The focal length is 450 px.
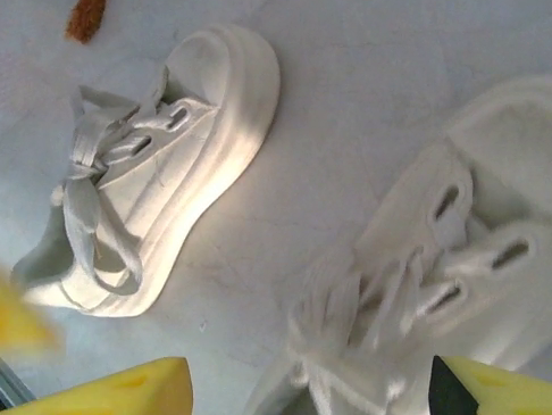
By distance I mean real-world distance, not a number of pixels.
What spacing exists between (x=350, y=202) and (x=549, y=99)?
12.7 cm

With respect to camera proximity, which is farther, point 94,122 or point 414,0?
point 94,122

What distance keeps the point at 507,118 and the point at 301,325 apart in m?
0.120

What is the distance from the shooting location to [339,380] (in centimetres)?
14.8

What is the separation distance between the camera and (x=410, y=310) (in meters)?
0.184

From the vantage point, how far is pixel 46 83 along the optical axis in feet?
1.682

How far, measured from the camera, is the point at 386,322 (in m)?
0.184

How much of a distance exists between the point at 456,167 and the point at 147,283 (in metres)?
0.249

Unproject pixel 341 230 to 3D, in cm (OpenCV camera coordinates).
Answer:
(4.1, 1.4, 27.7)

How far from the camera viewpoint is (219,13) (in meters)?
0.361

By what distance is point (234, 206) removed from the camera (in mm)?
331

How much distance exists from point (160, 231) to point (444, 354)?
0.214m

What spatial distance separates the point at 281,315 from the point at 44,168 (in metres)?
0.341

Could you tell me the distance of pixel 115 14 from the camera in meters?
0.448

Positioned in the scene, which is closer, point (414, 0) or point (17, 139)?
point (414, 0)

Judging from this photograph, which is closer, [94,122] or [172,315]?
[94,122]

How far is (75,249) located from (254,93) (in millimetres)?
156

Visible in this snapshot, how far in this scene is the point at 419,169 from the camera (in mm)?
206

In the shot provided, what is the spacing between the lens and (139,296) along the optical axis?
0.352 meters

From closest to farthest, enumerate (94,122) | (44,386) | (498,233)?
(498,233) < (94,122) < (44,386)

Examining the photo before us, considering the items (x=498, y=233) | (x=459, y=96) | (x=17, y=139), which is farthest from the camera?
(x=17, y=139)

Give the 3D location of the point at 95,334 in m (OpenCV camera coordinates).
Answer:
(-0.163, 0.116, 0.413)

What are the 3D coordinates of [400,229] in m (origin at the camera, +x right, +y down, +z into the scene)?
(0.059, 0.010, 0.207)
